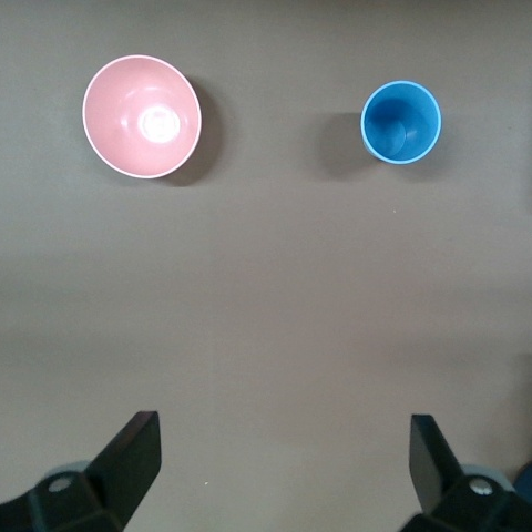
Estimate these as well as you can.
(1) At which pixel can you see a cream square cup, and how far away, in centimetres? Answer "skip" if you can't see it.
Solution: skip
(2) How far up or down in the gripper frame must the TCP shift to be aligned with the blue cup at pixel <399, 121>, in centimetres? Answer "skip" if you can't see it.
Solution: 19.6 cm up
